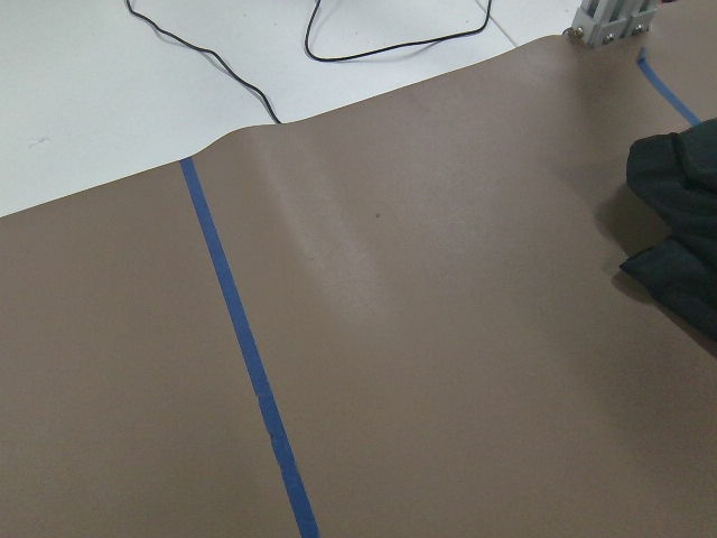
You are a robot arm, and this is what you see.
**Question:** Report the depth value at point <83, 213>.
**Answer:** 40.2 cm

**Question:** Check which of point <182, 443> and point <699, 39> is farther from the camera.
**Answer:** point <699, 39>

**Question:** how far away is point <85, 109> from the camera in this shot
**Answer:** 60.4 cm

